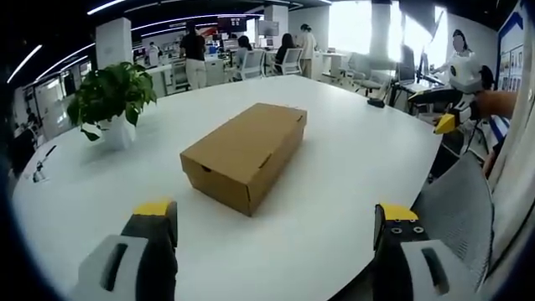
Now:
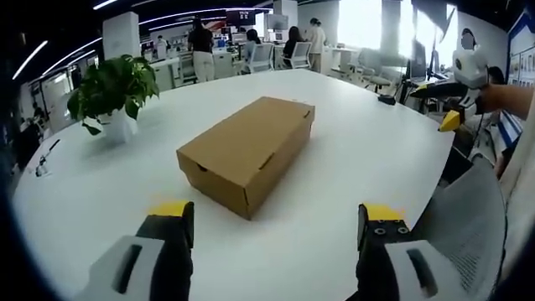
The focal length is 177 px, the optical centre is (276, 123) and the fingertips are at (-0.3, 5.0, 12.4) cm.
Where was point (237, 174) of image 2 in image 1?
[239, 173]
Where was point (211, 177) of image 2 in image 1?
[215, 177]
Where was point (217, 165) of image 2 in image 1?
[220, 166]
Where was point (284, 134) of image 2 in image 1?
[279, 137]
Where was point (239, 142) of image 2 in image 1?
[238, 145]
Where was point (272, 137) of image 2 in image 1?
[269, 140]
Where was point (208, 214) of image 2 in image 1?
[209, 212]
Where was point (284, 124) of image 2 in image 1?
[279, 128]
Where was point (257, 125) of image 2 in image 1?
[253, 129]
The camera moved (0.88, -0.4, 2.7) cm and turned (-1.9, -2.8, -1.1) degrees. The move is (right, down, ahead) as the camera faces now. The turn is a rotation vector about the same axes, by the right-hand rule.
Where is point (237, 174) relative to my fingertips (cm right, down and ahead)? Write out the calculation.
In image 1: (239, 173)
Lens distortion: small
Without the rotation = (239, 173) rotated by (1.9, 2.8, 1.1) degrees = (247, 166)
Parallax in x = 247 - 237 = 10 px
Pixels from centre = 247 - 276 = -29 px
Depth = (focal length * move right - pixels from centre * move ahead) / parallax = (177 * 0.88 - (-29) * 2.7) / 10 = (155.76 - (-78.3)) / 10 = 234.06 / 10 = 23.4 cm
Right of the camera ≈ -5.4 cm
Down from the camera ≈ 7.1 cm
Offset = (right, down, depth) - fingertips = (-5.4, 7.1, 23.4) - (-0.3, 5.0, 12.4) = (-5.1, 2.1, 11.0) cm
Between the fingers? no
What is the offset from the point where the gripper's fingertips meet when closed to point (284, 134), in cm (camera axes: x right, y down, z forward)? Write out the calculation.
In image 1: (279, 137)
Lens distortion: small
Without the rotation = (279, 137) rotated by (1.9, 2.8, 1.1) degrees = (287, 131)
Parallax in x = 287 - 284 = 3 px, too small to triangulate
Estimated depth ≈ 32.5 cm
Right of the camera = (x - centre x) * depth / focal length = (284 - 276) * 32.5 / 177 = 1.5 cm
Down from the camera = (y - centre y) * depth / focal length = (134 - 123) * 32.5 / 177 = 2.0 cm
Offset = (right, down, depth) - fingertips = (1.5, 2.0, 32.5) - (-0.3, 5.0, 12.4) = (1.8, -3.0, 20.1) cm
Between the fingers? no
